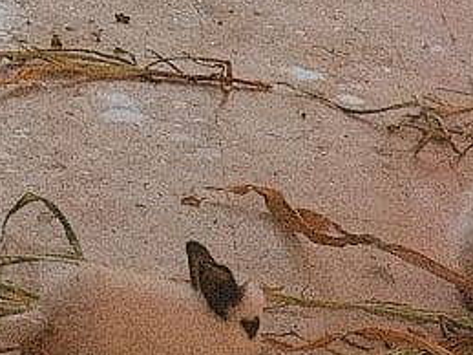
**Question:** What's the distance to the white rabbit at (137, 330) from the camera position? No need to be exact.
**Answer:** 2.21 m or so.

